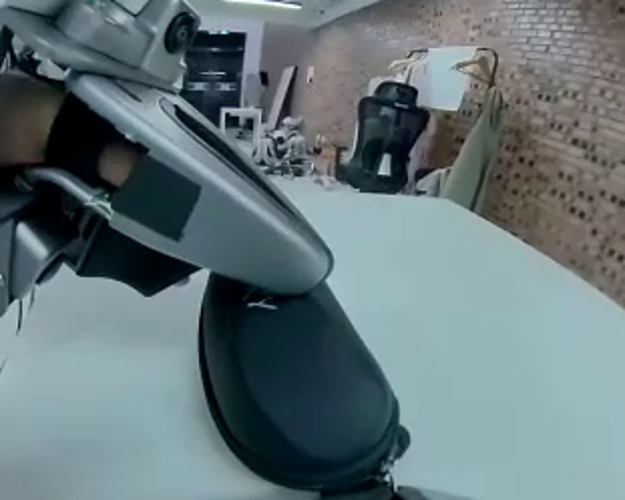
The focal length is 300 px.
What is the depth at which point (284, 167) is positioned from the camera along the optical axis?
4373mm

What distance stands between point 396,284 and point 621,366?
229 millimetres

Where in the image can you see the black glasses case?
(296,380)

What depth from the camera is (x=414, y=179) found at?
7.327ft

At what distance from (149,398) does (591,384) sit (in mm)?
305

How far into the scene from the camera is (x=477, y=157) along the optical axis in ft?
6.052

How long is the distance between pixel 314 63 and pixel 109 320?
644.6cm

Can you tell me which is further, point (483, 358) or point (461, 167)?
point (461, 167)

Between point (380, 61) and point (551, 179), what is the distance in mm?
2764

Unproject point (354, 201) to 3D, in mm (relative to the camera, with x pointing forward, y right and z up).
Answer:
(509, 67, 80)

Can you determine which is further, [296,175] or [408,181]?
[296,175]

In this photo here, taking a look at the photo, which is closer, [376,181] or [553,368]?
[553,368]

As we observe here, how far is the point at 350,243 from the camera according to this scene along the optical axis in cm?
35.5

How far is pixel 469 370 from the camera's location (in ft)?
0.569

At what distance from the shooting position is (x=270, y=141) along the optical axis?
190.76 inches

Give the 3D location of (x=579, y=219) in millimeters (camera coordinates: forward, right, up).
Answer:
(1475, 1601, 298)

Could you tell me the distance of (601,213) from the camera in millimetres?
1340

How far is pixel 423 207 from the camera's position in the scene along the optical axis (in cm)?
51.5
